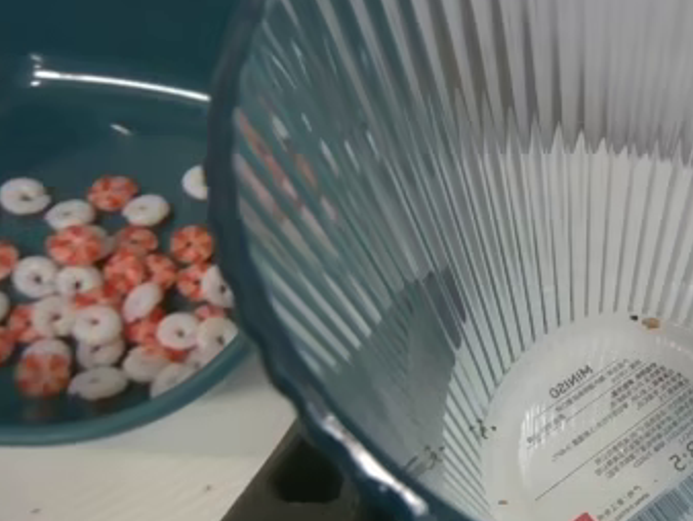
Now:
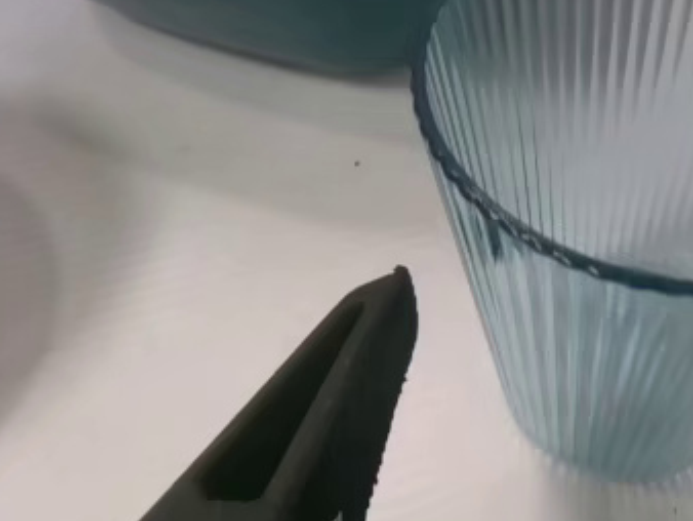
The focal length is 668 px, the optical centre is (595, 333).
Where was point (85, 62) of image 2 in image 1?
out of view
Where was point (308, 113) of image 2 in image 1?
[151, 440]
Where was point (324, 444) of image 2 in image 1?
on the gripper
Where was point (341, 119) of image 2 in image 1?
[184, 439]
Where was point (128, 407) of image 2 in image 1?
out of view
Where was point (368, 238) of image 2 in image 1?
out of view
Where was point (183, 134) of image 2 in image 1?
[33, 493]
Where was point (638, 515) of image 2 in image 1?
out of view
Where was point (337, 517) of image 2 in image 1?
on the gripper
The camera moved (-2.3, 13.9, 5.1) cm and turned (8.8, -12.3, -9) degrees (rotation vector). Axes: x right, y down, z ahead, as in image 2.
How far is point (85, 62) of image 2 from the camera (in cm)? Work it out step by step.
Same point in image 1: out of view, so can't triangulate
Depth by eye ≈ 23.8 cm
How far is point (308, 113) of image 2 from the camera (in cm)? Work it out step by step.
Same point in image 1: (151, 440)
Lens distortion: small
Corrected for the turn = (151, 440) rotated by (-8.8, 12.3, 9) degrees = (308, 475)
Disparity in y = 475 − 113 = 362 px
Pixels from centre = 475 − 333 = 142 px
Depth = (focal length × move down − pixels from centre × move ahead) ÷ disparity = (668 × 13.9 − 142 × 5.1) ÷ 362 = (9285.2 − 724.2) ÷ 362 = 8561 ÷ 362 = 23.6 cm
